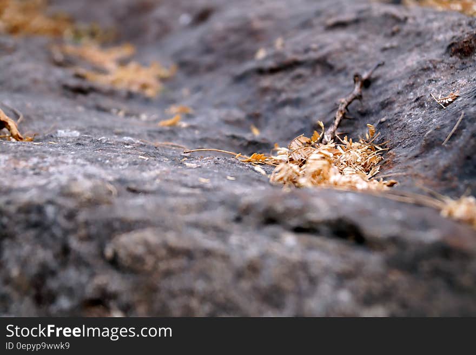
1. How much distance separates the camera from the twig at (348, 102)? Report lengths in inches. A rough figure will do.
15
